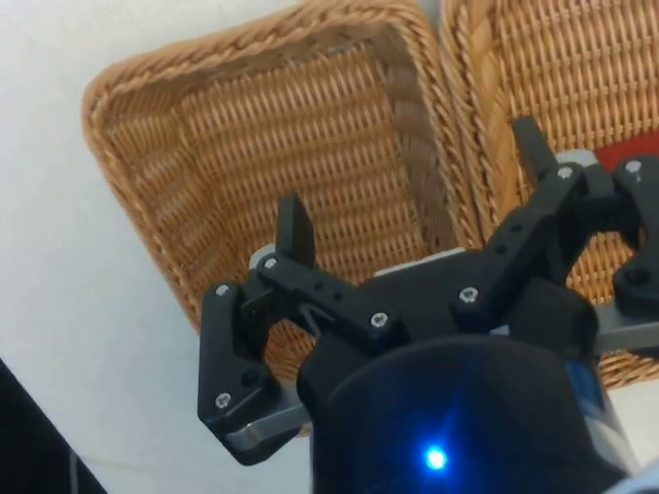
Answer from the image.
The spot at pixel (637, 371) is 0.047 m above the table.
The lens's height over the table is 0.375 m.
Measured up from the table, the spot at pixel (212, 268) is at 0.035 m.
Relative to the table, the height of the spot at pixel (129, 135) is 0.047 m.
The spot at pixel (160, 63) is 0.061 m above the table.
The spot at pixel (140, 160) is 0.046 m above the table.
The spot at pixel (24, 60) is 0.000 m above the table.
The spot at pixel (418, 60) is 0.056 m above the table.
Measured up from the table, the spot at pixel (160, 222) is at 0.055 m.
